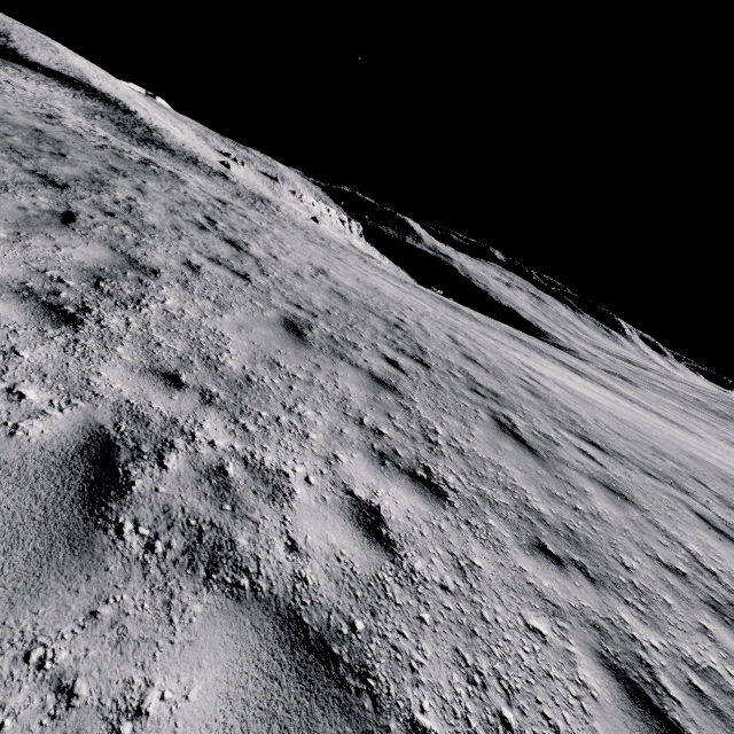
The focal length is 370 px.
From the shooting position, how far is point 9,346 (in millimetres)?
2980

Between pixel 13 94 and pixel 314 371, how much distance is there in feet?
68.6

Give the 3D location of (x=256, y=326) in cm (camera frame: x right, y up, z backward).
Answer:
(-169, 62, -561)

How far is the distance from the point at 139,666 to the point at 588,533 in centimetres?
465

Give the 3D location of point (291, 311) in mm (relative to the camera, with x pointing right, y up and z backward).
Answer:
(-1427, 1057, -6973)

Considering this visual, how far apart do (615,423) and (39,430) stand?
1329 centimetres

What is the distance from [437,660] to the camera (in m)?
2.19

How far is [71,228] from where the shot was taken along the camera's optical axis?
577 cm

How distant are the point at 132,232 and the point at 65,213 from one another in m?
0.98

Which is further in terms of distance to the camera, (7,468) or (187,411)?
(187,411)

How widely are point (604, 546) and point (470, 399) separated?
317 cm

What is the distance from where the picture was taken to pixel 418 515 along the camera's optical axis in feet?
11.0

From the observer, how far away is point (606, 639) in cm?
297

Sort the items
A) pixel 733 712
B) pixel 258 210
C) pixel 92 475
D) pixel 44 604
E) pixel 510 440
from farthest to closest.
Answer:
pixel 258 210 > pixel 510 440 > pixel 733 712 > pixel 92 475 > pixel 44 604

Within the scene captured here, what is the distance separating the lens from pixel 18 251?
4.44 metres

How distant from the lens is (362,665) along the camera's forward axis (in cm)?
198

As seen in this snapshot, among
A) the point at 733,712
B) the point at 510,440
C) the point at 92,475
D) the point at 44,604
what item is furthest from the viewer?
the point at 510,440

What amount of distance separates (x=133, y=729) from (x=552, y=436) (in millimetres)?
7250

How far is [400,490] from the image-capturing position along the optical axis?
11.7 feet

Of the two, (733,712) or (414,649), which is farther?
(733,712)

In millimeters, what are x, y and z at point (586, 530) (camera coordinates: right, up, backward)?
(2660, -1980, -4445)

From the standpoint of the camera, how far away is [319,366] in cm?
531
